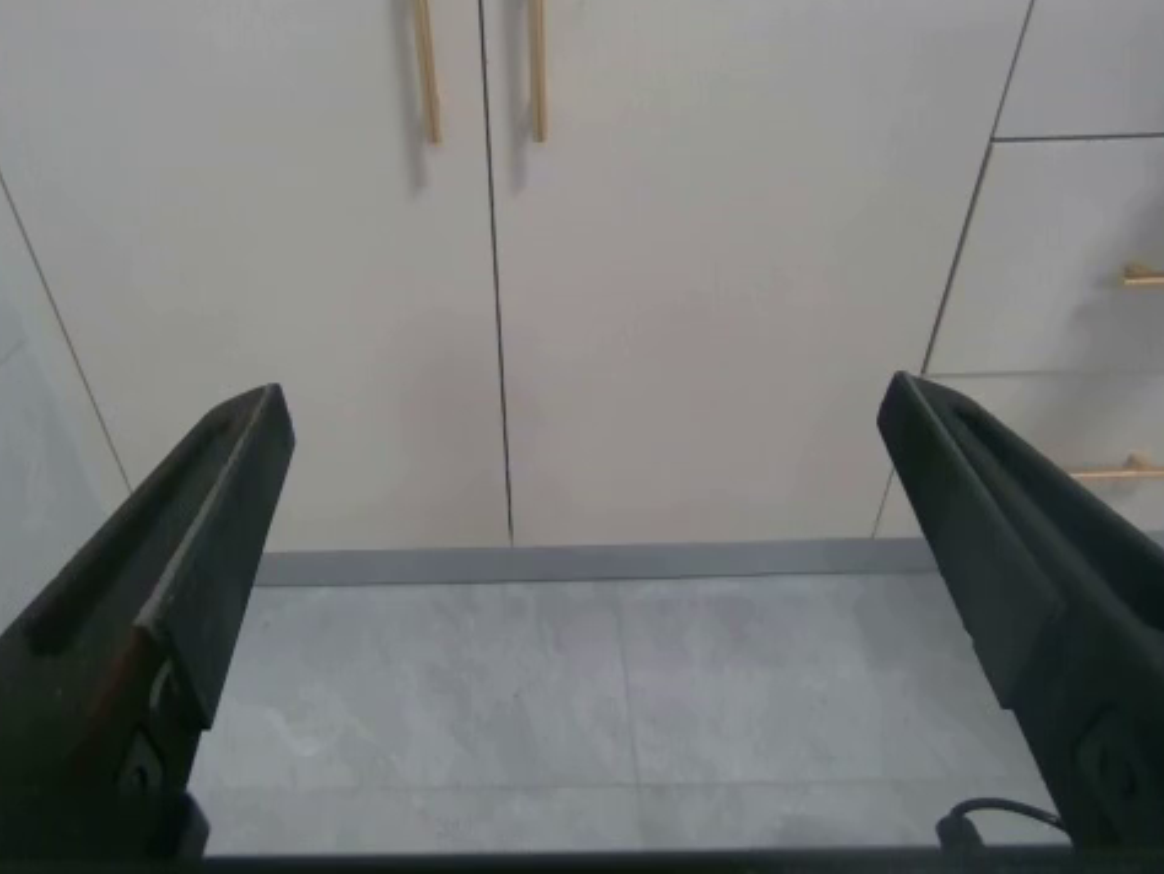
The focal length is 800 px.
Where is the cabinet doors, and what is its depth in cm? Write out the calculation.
Position in the image: (482, 236)
Edges: (46, 277), (492, 252)
Span in pixels = sqrt((492 - 46)^2 + (277 - 252)^2) = 447 px
True span: about 39.9 cm
Depth = focal length * true span / span in pixels = 800 * 39.9 / 447 = 71.4 cm
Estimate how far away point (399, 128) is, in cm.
63.7
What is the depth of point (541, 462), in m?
0.848
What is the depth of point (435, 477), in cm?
86.0
